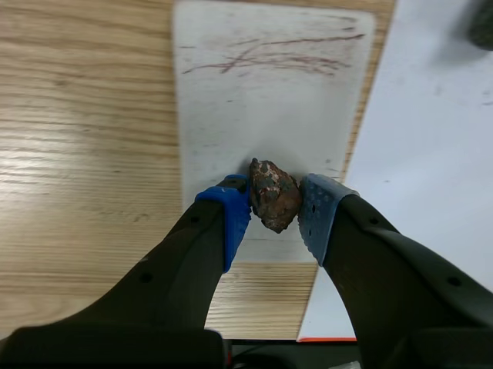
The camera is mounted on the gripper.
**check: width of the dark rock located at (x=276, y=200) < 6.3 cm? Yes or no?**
Yes

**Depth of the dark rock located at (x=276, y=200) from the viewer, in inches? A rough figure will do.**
5 in

